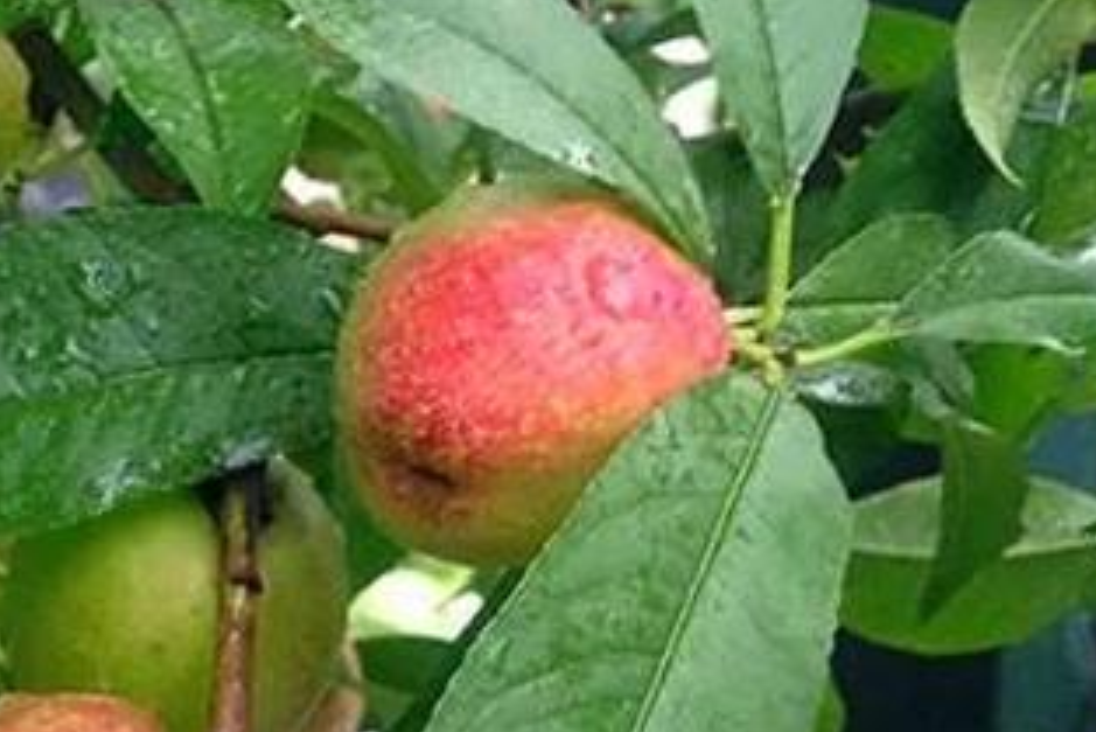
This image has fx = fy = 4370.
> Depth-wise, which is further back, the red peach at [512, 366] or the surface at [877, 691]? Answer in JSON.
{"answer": "surface at [877, 691]"}
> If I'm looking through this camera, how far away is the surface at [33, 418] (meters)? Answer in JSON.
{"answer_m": 0.571}
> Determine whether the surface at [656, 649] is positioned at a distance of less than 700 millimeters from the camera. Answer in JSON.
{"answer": true}
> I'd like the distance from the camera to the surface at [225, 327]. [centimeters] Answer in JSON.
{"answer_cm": 58.3}
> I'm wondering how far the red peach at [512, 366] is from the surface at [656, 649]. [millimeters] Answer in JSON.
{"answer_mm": 52}
